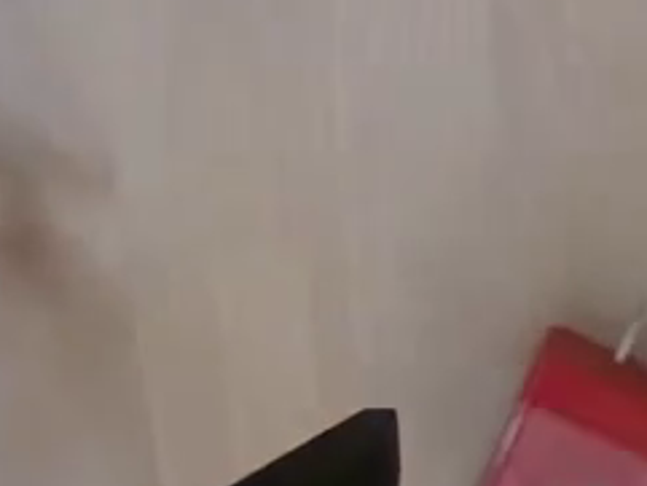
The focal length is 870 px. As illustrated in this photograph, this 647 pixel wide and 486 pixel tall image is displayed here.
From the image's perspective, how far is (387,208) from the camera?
0.691ft

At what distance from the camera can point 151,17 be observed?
0.22m

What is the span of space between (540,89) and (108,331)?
12.6 cm

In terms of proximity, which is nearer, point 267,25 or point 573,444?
point 573,444

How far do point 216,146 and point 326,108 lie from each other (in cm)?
2.9

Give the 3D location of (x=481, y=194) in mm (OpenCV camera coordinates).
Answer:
(37, -11, 203)

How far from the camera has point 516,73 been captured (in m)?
0.20

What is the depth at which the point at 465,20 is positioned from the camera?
0.20 m

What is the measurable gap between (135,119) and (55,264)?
0.04 m

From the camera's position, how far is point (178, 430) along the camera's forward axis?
0.24 meters

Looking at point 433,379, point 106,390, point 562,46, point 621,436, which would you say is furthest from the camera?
point 106,390

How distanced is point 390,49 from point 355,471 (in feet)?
0.45

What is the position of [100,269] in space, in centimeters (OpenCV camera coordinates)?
(-5.4, 0.7, 23.7)

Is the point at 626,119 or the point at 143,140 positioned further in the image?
the point at 143,140

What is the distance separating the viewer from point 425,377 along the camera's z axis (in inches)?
8.40

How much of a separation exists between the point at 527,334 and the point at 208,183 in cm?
8.6

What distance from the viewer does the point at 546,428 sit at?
0.579ft

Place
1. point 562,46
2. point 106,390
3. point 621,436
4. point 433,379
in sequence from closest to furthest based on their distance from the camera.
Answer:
1. point 621,436
2. point 562,46
3. point 433,379
4. point 106,390

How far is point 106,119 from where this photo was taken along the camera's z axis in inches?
9.10

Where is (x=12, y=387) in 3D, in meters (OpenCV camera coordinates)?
(-0.079, 0.039, 0.251)

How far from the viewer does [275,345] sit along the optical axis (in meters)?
0.23

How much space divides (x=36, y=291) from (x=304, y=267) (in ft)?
0.24

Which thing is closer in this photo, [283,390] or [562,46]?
[562,46]
